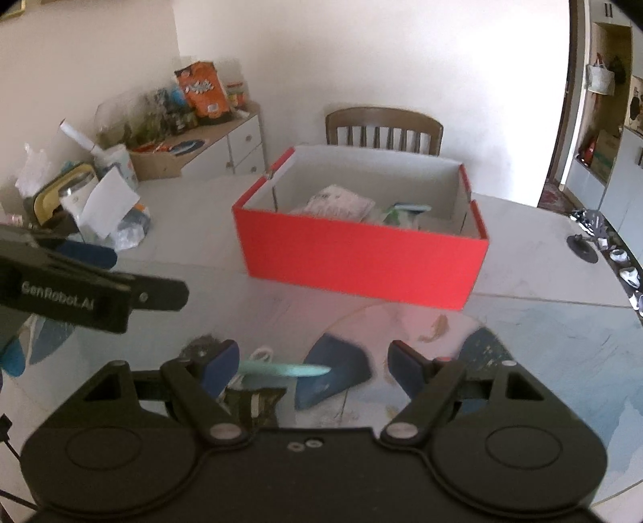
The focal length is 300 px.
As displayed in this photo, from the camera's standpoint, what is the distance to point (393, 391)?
0.27 meters

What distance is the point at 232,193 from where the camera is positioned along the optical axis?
57.7 cm

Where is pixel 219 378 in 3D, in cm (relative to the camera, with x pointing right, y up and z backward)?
(-3.5, -3.8, -10.1)

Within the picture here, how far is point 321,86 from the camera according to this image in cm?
100.0

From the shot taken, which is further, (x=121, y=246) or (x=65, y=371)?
(x=121, y=246)

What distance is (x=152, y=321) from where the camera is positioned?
1.128 ft

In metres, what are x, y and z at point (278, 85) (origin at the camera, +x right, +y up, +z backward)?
(-0.145, 0.757, -1.022)

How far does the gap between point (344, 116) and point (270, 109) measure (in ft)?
1.05

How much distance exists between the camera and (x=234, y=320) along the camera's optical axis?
0.34 m

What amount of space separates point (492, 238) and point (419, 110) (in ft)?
2.65

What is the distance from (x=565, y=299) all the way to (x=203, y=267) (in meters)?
0.54

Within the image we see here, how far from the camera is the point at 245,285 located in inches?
15.17

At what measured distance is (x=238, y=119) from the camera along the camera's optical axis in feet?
3.27

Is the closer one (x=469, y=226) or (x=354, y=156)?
(x=469, y=226)

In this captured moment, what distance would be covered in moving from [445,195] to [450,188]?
1.5 centimetres

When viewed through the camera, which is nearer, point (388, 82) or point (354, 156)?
point (354, 156)

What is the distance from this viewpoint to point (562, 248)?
0.41 metres

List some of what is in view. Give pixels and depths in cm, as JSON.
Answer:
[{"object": "box", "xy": [362, 257], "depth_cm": 31.4}, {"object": "chair", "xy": [384, 117], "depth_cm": 100.4}, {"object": "white sideboard", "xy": [237, 148], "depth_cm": 97.7}]
